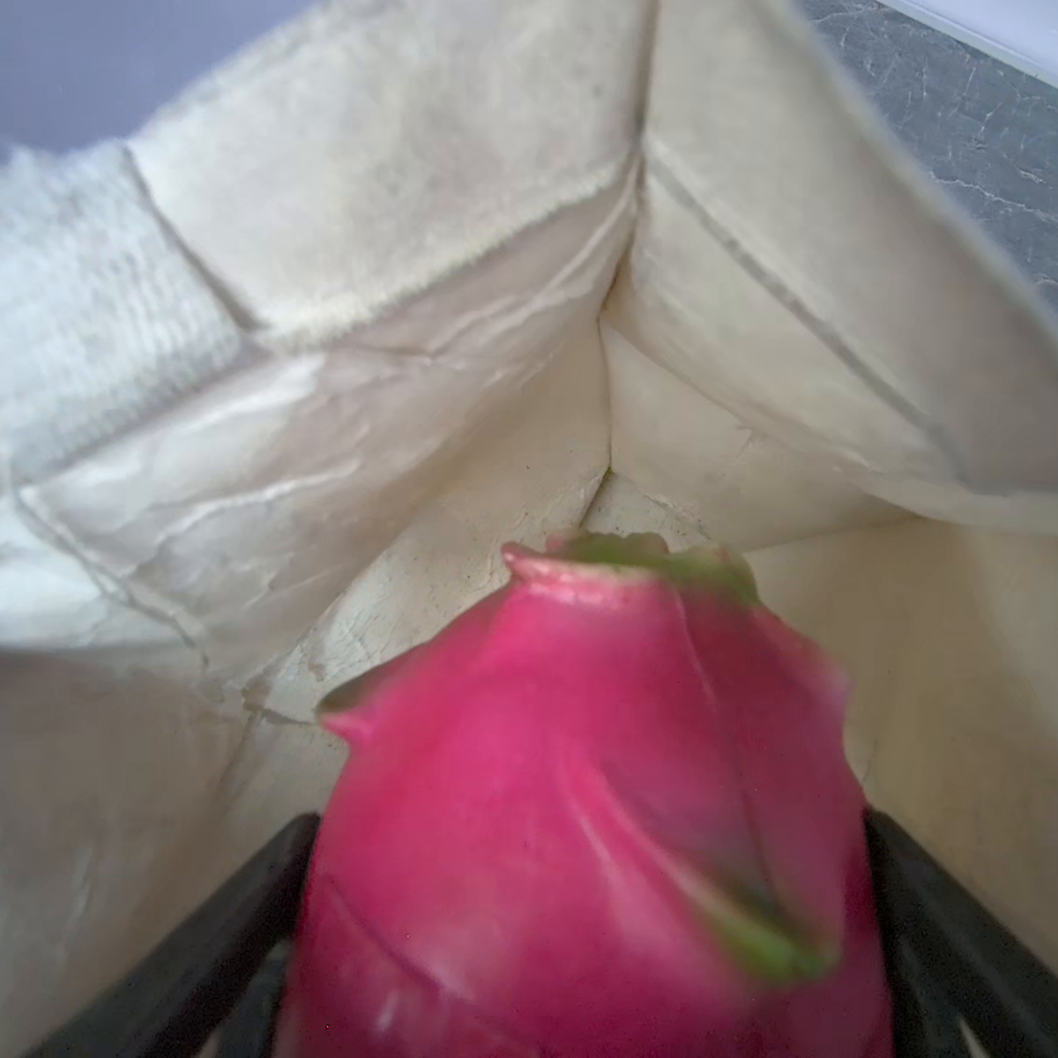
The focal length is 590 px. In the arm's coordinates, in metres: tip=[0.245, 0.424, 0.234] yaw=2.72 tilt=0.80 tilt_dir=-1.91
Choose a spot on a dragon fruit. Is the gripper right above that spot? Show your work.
Dragon fruit: at (592, 879)
Going straight down, the gripper lands at: (579, 847)
Offset right in the image ≈ 0.005 m
Offset up in the image ≈ 0.004 m
Image right, in the arm's axes = (cos(yaw), sin(yaw)) = (cos(2.72), sin(2.72)) = (-0.912, 0.409)
Image up, in the arm's axes = (-sin(yaw), cos(yaw)) = (-0.409, -0.912)
Move = offset right × image right + offset up × image up = 0.005 × (-0.912, 0.409) + 0.004 × (-0.409, -0.912) = (-0.006, -0.002) m
New position = tip + move = (0.245, 0.424) + (-0.006, -0.002) = (0.239, 0.422) m
Length of the move = √((-0.006)² + (-0.002)²) = 0.006 m
Lined up (within 0.02 m)? 0.006 < 0.02, so yes
